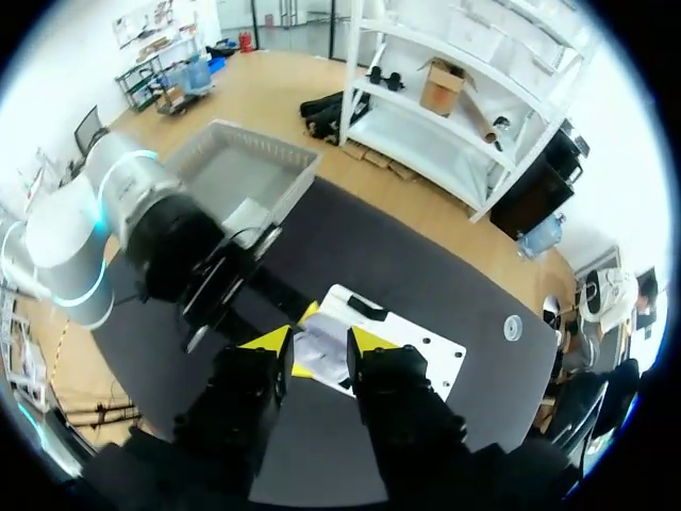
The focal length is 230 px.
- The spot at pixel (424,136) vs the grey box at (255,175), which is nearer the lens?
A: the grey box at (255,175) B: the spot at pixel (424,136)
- A
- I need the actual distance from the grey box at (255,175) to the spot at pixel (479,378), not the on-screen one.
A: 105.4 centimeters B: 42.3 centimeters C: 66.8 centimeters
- C
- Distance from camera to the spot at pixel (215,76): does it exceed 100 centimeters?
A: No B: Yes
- B
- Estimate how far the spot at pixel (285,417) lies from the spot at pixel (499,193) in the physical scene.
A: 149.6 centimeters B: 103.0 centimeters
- A
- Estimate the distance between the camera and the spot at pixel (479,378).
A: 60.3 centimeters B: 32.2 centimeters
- B
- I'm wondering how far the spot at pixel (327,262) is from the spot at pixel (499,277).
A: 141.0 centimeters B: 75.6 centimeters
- A
